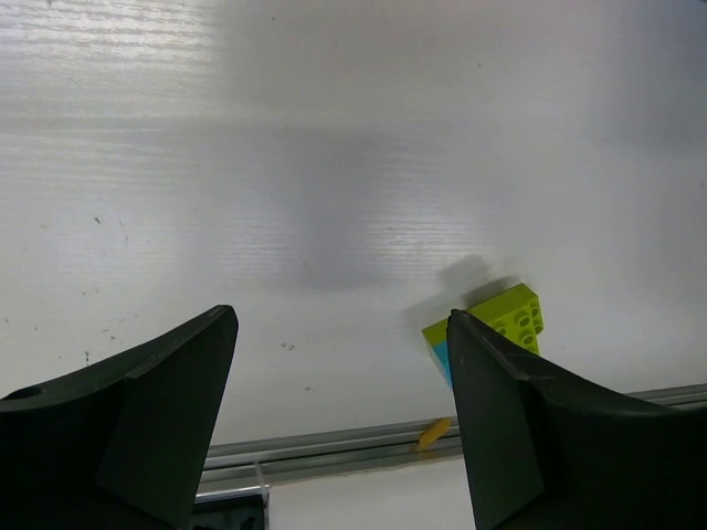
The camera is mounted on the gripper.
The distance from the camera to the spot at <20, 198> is 20.8 centimetres.
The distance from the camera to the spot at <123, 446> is 8.0 centimetres.
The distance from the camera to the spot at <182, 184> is 22.2 centimetres.
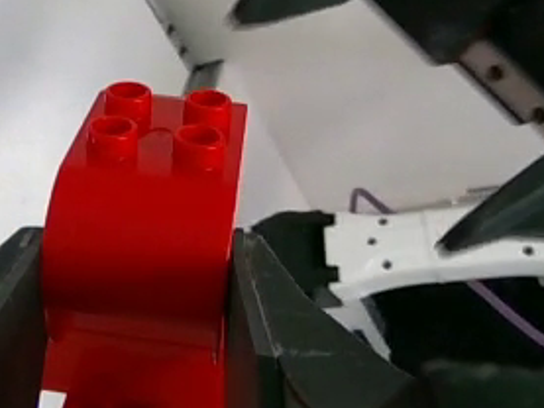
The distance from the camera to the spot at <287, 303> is 10.7 centimetres.
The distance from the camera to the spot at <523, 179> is 20.8 centimetres.
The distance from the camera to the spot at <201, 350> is 14.2 centimetres.
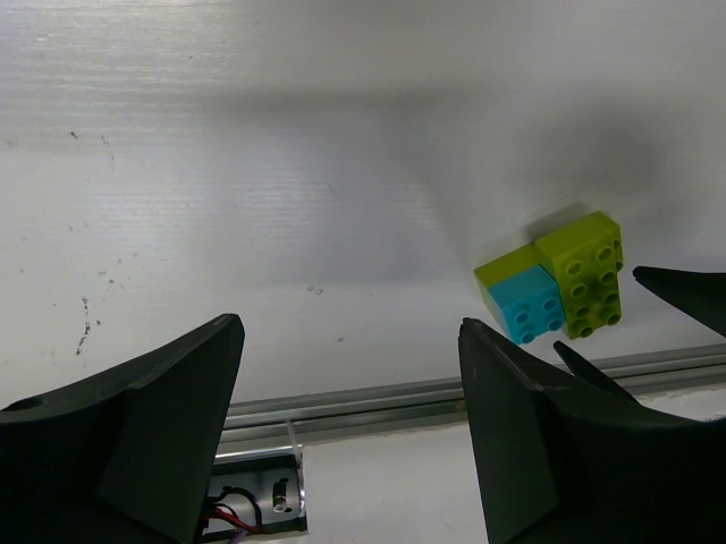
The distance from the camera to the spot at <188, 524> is 10.8 centimetres.
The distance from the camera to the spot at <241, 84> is 18.4 centimetres.
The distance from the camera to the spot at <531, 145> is 22.4 centimetres.
